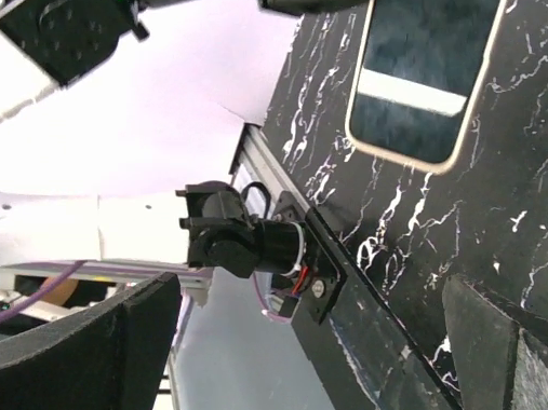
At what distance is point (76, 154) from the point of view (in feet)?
2.494

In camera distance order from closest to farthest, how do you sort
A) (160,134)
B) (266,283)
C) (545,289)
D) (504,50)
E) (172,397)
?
(545,289)
(504,50)
(266,283)
(160,134)
(172,397)

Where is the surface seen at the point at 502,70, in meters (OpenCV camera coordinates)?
(0.169, -0.100, 0.333)

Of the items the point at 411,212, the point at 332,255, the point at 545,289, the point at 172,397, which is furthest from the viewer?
the point at 172,397

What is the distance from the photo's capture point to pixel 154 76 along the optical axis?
734 mm

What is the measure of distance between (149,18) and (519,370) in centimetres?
71.0

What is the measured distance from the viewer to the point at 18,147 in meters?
0.731

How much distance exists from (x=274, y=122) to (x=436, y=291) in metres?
0.431

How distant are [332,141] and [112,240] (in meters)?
0.259

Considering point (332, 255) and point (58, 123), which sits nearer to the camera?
point (332, 255)

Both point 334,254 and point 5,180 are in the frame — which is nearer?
point 334,254

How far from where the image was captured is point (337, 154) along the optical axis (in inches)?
20.98

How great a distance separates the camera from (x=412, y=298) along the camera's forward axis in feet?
1.243

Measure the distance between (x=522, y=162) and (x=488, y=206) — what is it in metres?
0.040

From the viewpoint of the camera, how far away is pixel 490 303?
0.103 metres

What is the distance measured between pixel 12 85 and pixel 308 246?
0.319 meters

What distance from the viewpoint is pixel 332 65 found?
58.1 centimetres

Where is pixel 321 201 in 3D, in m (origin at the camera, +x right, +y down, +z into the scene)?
(0.057, -0.004, 0.550)

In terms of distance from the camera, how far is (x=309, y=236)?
1.793ft

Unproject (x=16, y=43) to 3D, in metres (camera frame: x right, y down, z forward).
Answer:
(-0.164, -0.104, 0.329)

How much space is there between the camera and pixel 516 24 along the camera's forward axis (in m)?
0.328

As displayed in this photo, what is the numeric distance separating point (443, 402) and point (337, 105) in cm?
35.0

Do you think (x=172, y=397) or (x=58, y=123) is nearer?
(x=58, y=123)
